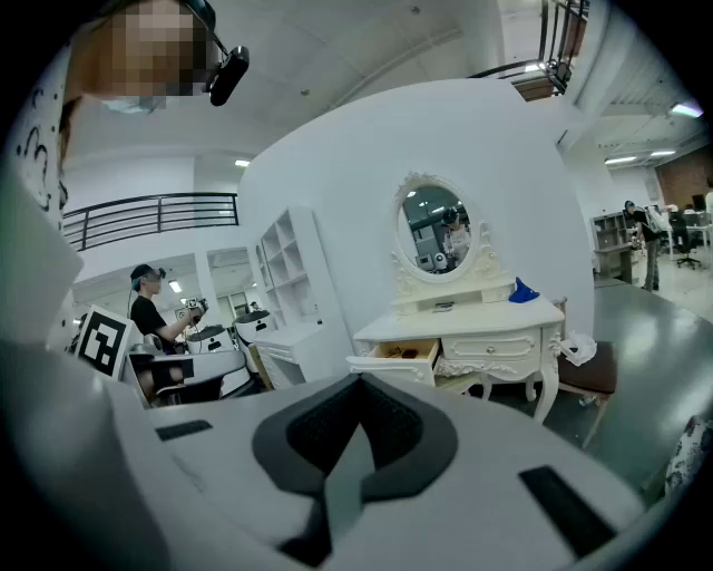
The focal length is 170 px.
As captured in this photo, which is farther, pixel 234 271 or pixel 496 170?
pixel 234 271

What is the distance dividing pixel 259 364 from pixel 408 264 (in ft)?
6.82

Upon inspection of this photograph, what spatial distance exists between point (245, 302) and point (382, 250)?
484.3cm

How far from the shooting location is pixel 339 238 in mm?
1424

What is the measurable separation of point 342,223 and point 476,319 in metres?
1.19

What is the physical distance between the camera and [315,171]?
140.8 cm

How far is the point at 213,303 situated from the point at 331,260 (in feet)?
7.58

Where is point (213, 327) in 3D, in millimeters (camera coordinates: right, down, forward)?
(-1939, 520, 1797)

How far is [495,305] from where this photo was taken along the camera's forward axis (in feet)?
2.31

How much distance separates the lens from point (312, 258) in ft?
4.80

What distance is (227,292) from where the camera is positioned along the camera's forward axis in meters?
3.97

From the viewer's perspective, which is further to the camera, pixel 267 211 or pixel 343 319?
pixel 267 211

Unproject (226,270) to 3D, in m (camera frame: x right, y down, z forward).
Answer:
(-3.225, -0.433, 3.470)

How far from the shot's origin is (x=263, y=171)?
6.572 ft

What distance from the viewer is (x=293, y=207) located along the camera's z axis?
1.40 m

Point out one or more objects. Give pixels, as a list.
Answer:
- oval mirror (435,231)

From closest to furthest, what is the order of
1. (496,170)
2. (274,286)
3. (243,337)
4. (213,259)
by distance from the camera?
(496,170)
(274,286)
(243,337)
(213,259)

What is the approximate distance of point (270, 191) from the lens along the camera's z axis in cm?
195.5
